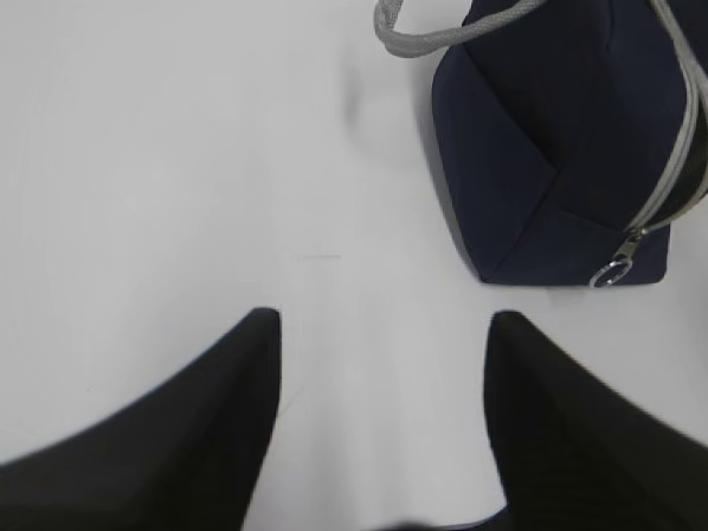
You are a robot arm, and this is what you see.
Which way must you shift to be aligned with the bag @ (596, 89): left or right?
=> right
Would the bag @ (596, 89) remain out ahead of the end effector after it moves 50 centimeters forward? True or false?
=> false
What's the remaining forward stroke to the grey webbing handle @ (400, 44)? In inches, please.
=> 11.2 inches
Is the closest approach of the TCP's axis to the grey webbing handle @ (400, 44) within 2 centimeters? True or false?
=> false
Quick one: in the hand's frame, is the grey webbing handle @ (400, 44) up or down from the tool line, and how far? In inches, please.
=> 1.9 inches up
